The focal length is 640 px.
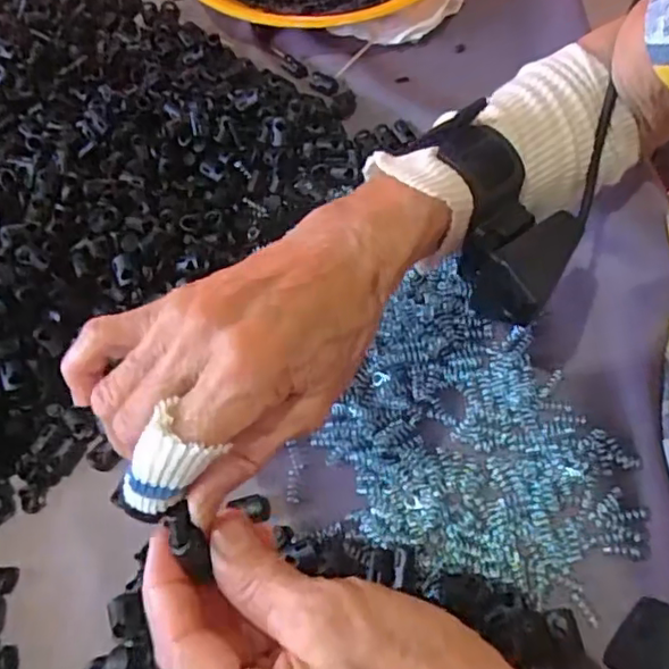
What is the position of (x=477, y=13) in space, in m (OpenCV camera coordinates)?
(0.117, -0.264, 0.498)

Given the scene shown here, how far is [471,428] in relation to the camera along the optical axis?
36.9 cm

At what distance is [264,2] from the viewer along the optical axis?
1.594 ft

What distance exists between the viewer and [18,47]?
1.507 ft

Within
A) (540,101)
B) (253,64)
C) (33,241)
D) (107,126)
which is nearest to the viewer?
(540,101)

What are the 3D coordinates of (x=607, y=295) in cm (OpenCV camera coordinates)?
(16.3, -2.5, 38.6)

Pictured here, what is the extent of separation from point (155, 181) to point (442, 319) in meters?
0.21

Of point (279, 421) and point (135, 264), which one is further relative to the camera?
point (135, 264)

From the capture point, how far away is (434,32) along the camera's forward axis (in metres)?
0.48

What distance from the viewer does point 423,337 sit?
0.39 m

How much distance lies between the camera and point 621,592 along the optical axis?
33.6 centimetres

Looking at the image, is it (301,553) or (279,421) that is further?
(301,553)

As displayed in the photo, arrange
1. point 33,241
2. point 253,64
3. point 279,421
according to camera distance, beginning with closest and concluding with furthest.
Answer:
1. point 279,421
2. point 33,241
3. point 253,64

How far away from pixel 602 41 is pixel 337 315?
0.23 m

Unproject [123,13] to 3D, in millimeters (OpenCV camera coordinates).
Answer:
(-178, -270, 508)

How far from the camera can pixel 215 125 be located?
426 mm

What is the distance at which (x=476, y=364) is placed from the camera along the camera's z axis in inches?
15.05

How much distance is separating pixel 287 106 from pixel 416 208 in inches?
8.15

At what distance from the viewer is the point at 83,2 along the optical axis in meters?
0.49

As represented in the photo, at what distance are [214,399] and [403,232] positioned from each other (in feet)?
0.34

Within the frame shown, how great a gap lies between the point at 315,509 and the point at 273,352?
17.3 cm

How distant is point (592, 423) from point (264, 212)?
0.24 m

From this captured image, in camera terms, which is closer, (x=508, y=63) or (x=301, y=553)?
(x=301, y=553)
